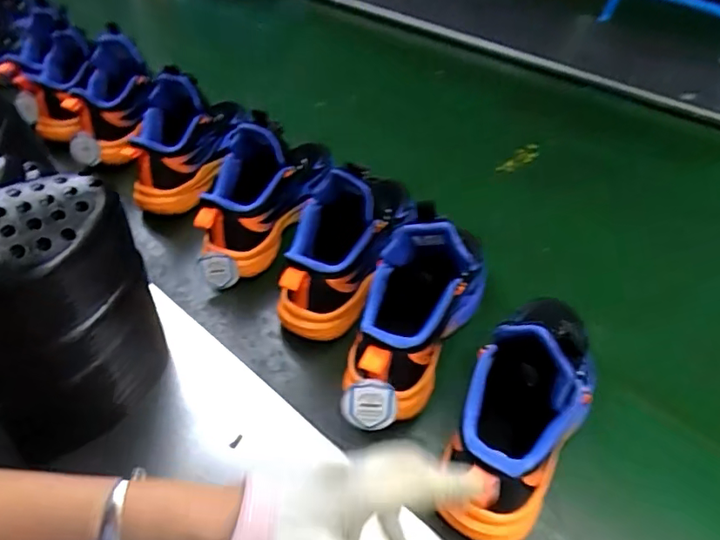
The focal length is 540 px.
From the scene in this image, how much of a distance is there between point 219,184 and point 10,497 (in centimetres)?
48.4

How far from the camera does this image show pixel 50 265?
14.66 inches

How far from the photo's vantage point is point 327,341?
57.1cm

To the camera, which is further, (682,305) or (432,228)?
(682,305)

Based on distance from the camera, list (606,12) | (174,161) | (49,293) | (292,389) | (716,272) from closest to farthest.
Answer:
(49,293)
(292,389)
(174,161)
(716,272)
(606,12)

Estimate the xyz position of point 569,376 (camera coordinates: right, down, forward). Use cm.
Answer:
(15.2, 7.8, 40.9)

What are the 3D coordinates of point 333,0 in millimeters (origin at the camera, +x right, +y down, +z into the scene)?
(-61, -609, 1221)

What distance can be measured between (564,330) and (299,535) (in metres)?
0.25

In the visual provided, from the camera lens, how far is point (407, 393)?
48.2 cm

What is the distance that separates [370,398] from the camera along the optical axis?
1.547 feet

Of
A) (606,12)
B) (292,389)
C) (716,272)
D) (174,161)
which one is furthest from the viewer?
(606,12)

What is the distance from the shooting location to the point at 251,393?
0.51m

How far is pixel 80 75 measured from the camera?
81.8cm

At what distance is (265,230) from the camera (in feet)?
1.99

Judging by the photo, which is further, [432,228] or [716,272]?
[716,272]

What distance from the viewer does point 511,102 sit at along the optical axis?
3.574 ft

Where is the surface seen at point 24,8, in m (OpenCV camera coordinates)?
(-0.726, -0.567, 1.113)

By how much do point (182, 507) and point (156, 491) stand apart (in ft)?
0.07

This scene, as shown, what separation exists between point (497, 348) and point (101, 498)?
12.11 inches

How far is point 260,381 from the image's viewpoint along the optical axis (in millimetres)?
521

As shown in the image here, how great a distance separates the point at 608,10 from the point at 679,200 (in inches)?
43.08

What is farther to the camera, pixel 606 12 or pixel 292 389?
pixel 606 12

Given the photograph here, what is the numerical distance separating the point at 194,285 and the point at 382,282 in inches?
9.44
